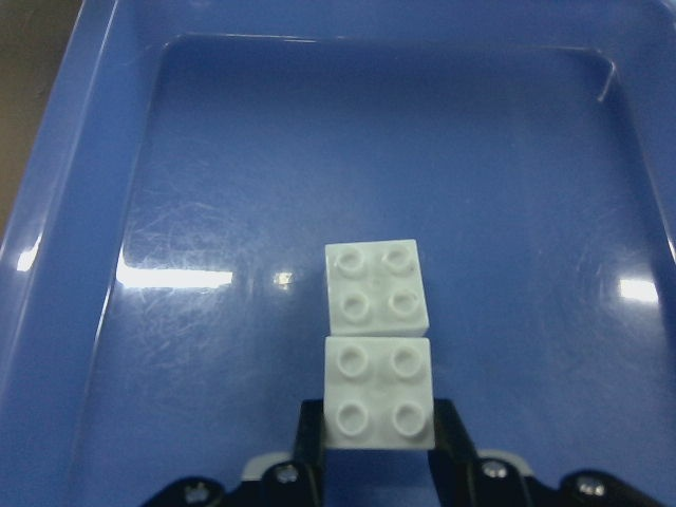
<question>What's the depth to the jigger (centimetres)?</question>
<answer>Jigger not visible.</answer>
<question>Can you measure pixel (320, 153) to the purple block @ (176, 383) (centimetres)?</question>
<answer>Not in view.</answer>
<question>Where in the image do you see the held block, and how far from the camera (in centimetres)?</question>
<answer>(379, 392), 14.4 cm</answer>
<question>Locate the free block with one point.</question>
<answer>(376, 283)</answer>
